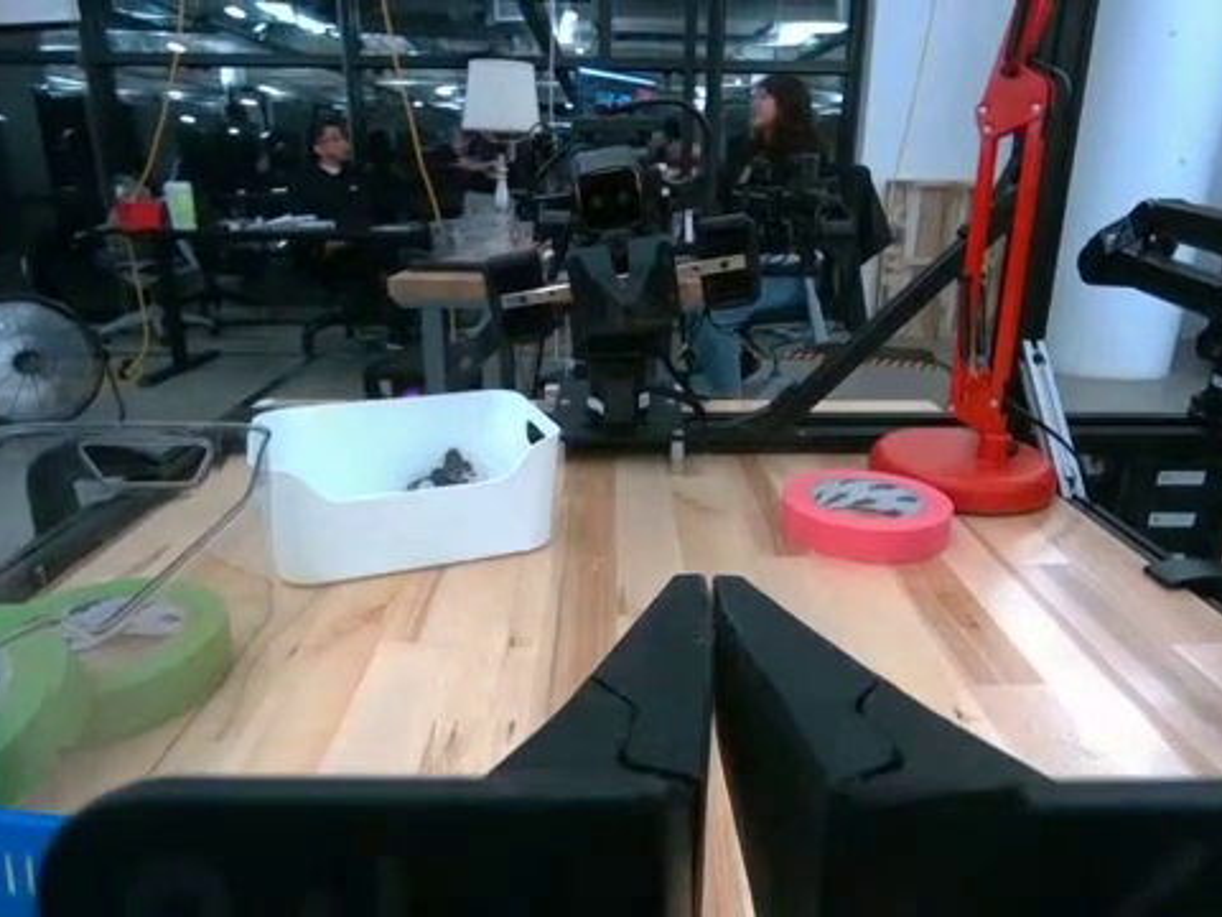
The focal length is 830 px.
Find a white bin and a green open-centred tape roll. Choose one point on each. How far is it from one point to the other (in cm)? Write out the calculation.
White bin: at (357, 526), depth ≈ 50.8 cm
Green open-centred tape roll: at (11, 696), depth ≈ 32.9 cm
Gap across the image ≈ 9.8 cm
Depth gap = 50.8 - 32.9 = 17.9 cm
Distance = √(gap across the image² + depth gap²) = √(9.8² + 17.9²) = 20.4 cm
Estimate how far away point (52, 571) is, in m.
0.526
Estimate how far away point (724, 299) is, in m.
0.586
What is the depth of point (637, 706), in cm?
6.9
